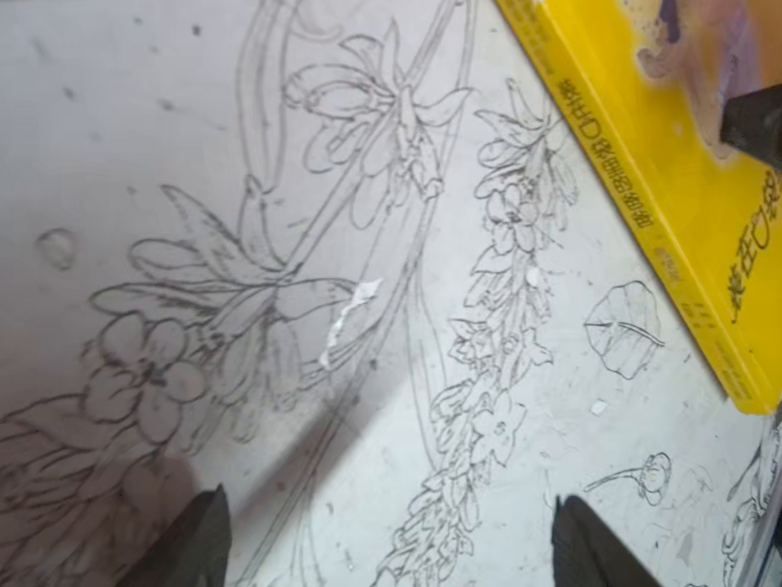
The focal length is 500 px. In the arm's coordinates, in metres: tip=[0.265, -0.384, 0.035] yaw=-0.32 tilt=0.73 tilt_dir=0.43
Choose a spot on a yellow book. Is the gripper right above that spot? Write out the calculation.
Yellow book: pixel (668, 114)
Going straight down, the gripper lands at: (325, 477)
Gap right in the image ≈ 0.114 m
Gap up in the image ≈ 0.089 m
Image right, in the arm's axes = (cos(yaw), sin(yaw)) = (cos(-0.32), sin(-0.32)) = (0.949, -0.315)
Image up, in the arm's axes = (-sin(yaw), cos(yaw)) = (0.315, 0.949)
Move = gap right × image right + gap up × image up = 0.114 × (0.949, -0.315) + 0.089 × (0.315, 0.949) = (0.136, 0.049) m
New position = tip + move = (0.265, -0.384) + (0.136, 0.049) = (0.401, -0.335) m
Length of the move = √(0.136² + 0.049²) = 0.145 m
Lined up (within 0.02 m)? 0.145 ≥ 0.02, so no
